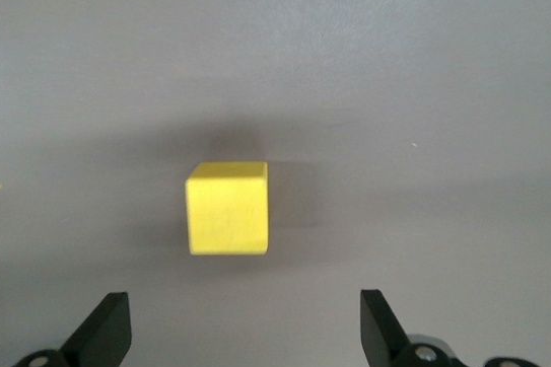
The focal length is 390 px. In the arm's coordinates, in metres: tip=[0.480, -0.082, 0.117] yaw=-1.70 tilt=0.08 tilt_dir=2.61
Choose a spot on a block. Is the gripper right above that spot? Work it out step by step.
Block: pixel (229, 208)
Spot straight below the gripper: (257, 221)
Error right in the image ≈ -0.017 m
Error up in the image ≈ 0.009 m
Image right, in the arm's axes = (cos(yaw), sin(yaw)) = (cos(-1.70), sin(-1.70)) = (-0.129, -0.992)
Image up, in the arm's axes = (-sin(yaw), cos(yaw)) = (0.992, -0.129)
Move = error right * image right + error up * image up = -0.017 * (-0.129, -0.992) + 0.009 * (0.992, -0.129) = (0.011, 0.016) m
New position = tip + move = (0.480, -0.082) + (0.011, 0.016) = (0.491, -0.066) m
Length of the move = sqrt(0.011^2 + 0.016^2) = 0.019 m
Lined up (within 0.02 m)? 0.019 < 0.02, so yes
